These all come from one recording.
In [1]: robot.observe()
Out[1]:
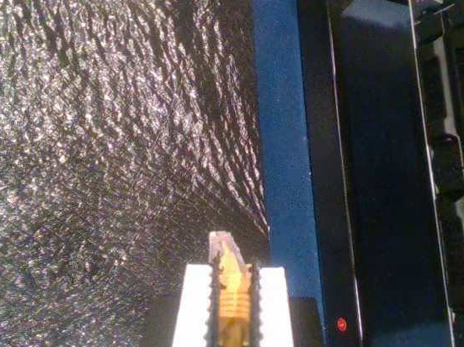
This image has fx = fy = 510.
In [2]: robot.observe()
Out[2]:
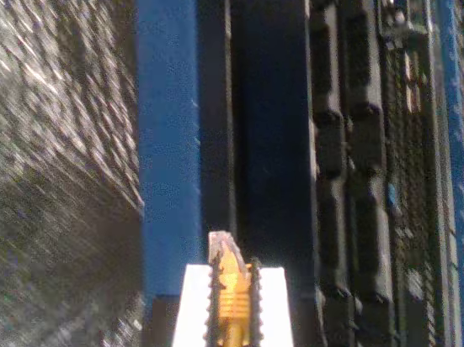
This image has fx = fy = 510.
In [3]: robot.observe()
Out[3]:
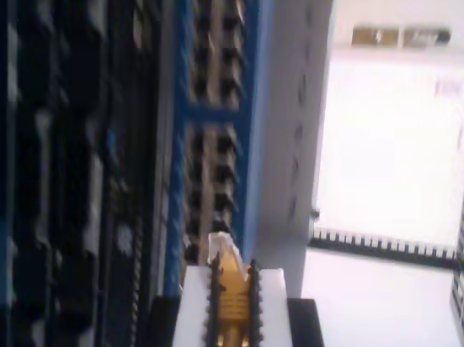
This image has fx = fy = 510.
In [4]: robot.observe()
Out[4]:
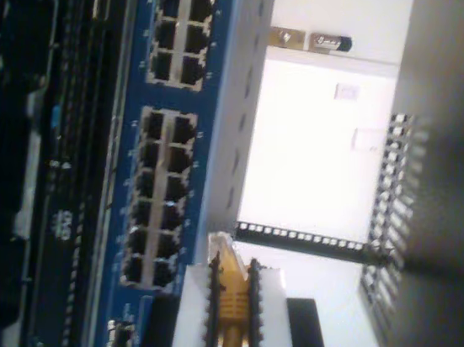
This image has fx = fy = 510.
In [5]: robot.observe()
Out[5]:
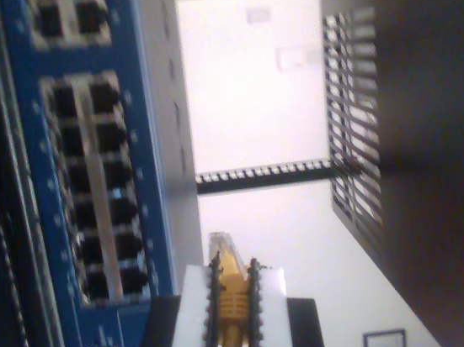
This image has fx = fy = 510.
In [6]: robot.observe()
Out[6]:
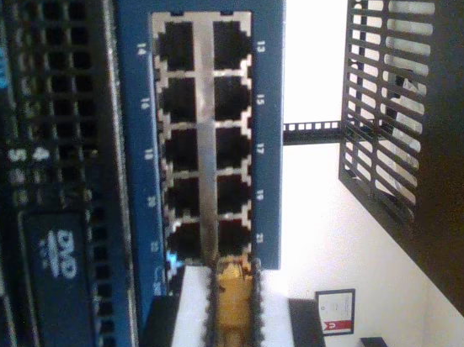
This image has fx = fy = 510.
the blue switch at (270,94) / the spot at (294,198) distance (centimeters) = 298.8
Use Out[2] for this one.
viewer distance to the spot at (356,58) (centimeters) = 30.5
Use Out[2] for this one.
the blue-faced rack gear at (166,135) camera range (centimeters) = 42.1
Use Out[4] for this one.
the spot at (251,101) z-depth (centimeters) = 40.2
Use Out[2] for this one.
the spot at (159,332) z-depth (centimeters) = 19.3
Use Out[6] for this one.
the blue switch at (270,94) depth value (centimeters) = 14.3
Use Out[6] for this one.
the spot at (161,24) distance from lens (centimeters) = 13.4
